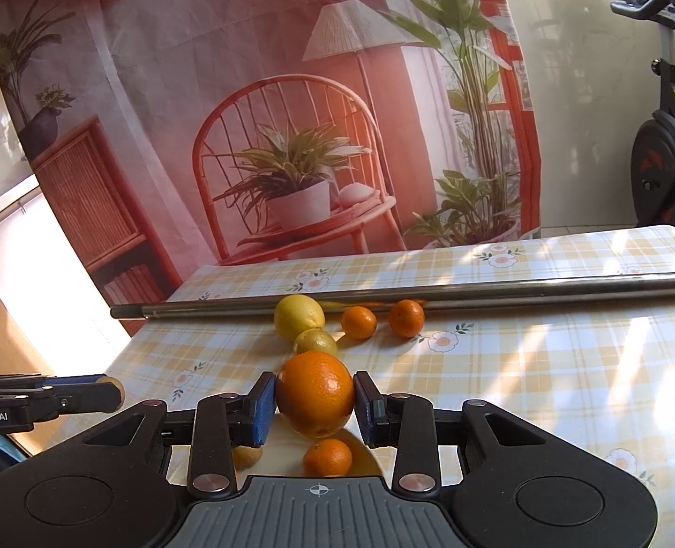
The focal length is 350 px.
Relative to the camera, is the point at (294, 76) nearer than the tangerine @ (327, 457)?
No.
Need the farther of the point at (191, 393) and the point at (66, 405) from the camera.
The point at (191, 393).
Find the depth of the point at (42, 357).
Roughly 0.863 meters.
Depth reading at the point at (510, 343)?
Roughly 0.312 meters.
